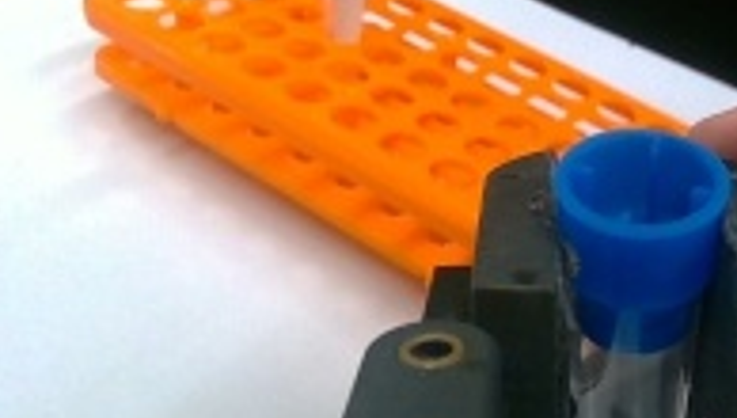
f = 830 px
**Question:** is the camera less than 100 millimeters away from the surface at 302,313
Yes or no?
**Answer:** No

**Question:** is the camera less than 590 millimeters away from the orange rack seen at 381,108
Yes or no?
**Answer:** Yes

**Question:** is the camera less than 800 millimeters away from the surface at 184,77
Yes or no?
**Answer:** Yes

